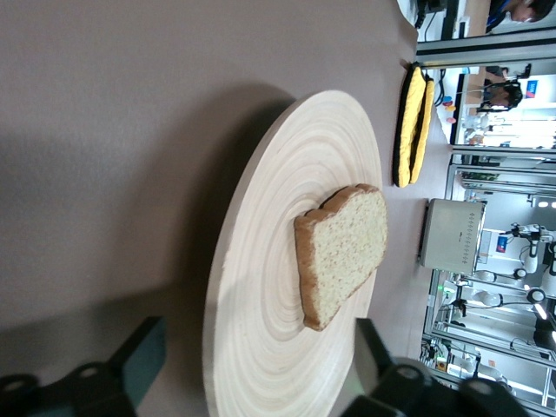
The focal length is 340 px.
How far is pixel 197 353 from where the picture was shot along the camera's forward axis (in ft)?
0.730

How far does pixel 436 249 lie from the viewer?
1.154m

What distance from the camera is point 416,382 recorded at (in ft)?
0.334

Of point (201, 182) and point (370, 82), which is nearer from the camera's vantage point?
point (201, 182)

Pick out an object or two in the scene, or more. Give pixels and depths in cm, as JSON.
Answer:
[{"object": "toast", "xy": [343, 252], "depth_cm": 33.1}, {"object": "plate", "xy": [261, 287], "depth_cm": 25.3}]

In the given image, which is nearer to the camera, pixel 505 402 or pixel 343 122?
pixel 505 402

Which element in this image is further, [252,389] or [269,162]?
[252,389]

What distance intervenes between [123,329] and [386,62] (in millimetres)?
505

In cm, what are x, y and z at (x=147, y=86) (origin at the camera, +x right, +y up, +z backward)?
(-6.5, 6.1, -16.2)

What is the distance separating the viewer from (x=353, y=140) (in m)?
0.328

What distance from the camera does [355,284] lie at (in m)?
0.361

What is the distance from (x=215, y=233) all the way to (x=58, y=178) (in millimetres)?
103

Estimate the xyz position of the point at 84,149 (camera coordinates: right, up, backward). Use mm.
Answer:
(-83, 26, -141)

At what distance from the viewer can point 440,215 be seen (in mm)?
1159

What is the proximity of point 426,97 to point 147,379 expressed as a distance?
760 mm

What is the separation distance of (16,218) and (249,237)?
116mm

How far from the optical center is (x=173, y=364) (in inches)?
7.99

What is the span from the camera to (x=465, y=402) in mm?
95
